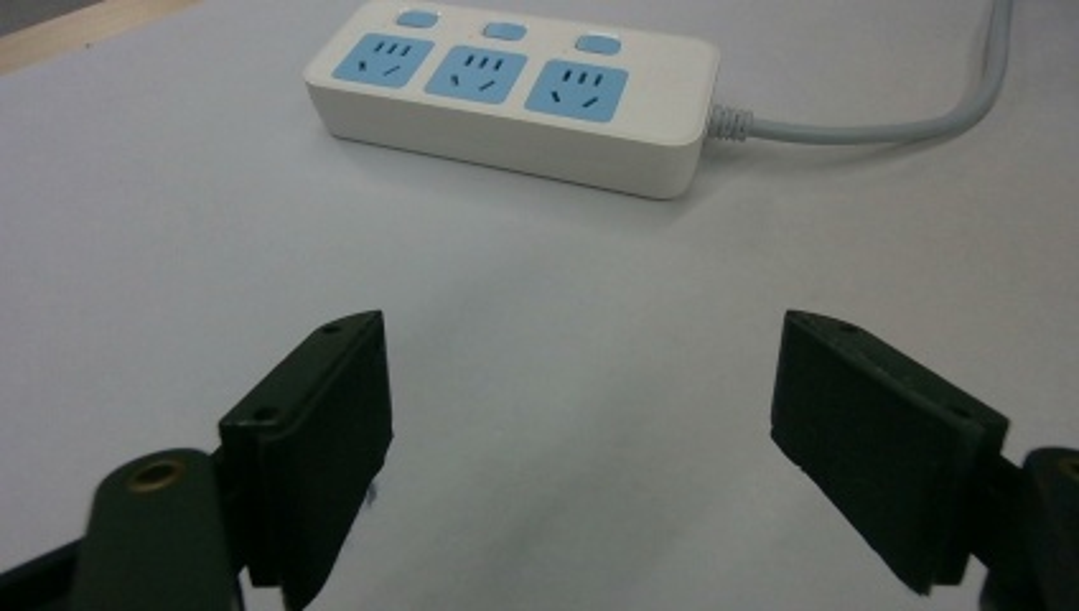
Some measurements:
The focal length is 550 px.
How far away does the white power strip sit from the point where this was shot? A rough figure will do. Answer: ~213 mm.
